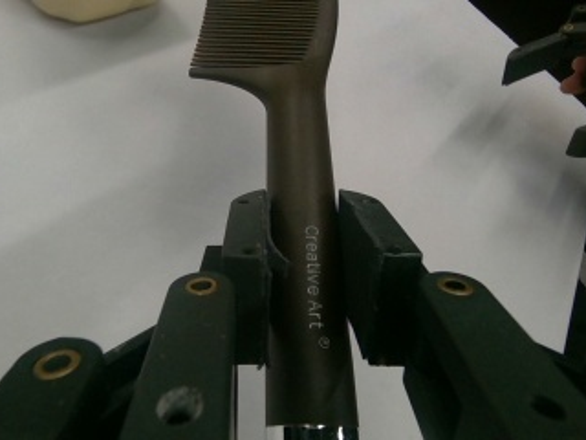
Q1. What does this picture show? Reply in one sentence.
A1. A dark comb with lettering on its handle is held between the two jaws of a gripper above a pale surface.

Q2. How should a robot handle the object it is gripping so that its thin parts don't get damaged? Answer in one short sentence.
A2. Hold it firmly by the handle and keep the teeth from knocking against anything.

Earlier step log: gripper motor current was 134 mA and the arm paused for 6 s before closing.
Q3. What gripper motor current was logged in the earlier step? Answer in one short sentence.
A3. The logged gripper motor current was 134 mA.

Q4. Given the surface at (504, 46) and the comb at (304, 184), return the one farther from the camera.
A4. the surface at (504, 46)

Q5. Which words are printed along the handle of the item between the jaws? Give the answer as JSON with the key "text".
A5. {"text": "Creative Art"}

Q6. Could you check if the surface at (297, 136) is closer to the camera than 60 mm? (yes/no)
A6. no

